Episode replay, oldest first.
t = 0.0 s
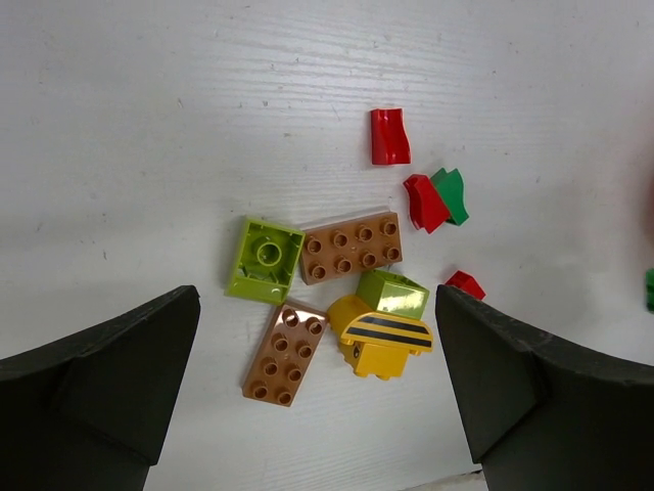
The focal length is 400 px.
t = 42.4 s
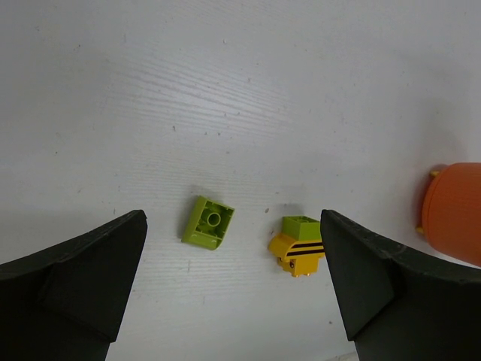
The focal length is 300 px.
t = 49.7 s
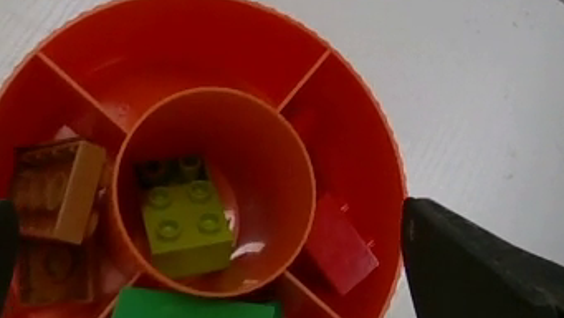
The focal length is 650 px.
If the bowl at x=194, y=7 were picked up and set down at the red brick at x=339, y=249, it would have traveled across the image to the right.
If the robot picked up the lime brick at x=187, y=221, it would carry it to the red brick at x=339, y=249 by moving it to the right in the frame.
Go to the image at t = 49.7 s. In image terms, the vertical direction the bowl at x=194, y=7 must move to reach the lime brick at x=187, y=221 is down.
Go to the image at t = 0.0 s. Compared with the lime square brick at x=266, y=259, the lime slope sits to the right in the photo.
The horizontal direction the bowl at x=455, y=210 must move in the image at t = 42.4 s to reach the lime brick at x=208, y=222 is left.
